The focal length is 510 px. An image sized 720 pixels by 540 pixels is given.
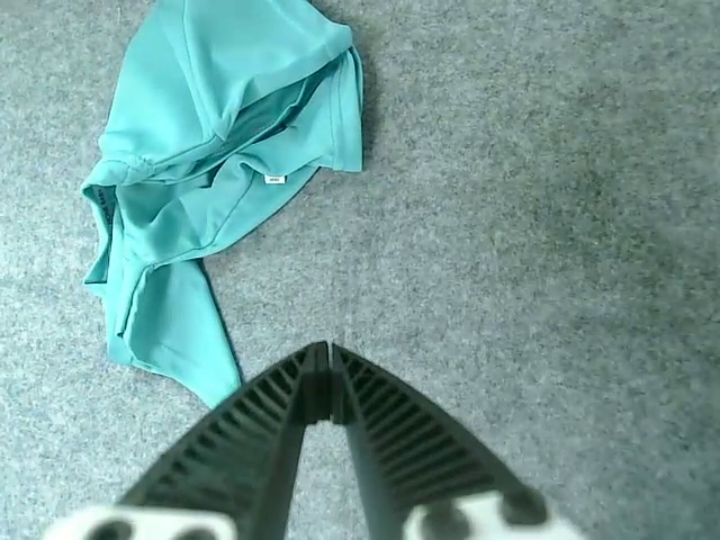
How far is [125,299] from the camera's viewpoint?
9.92 inches

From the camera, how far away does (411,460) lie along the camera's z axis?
91 mm

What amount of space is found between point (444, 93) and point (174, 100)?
5.18 inches

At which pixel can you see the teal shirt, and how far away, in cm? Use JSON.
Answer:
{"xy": [215, 135], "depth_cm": 23.6}

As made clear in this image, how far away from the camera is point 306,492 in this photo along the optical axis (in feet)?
0.85

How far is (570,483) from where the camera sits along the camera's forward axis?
0.24 m

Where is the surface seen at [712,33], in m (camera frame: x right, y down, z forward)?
(0.172, -0.110, 0.241)

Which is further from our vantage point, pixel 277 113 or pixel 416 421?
pixel 277 113

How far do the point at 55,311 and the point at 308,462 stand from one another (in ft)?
0.54

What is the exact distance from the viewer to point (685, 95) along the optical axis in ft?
0.80

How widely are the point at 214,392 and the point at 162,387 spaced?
0.106 feet

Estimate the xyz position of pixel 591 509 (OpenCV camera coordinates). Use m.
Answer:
(0.112, 0.113, 0.239)

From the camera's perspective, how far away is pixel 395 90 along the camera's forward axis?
0.26m

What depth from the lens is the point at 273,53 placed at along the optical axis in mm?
243

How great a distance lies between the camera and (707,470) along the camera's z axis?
0.24 meters

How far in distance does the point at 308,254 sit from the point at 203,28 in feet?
0.39

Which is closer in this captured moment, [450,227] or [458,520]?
[458,520]
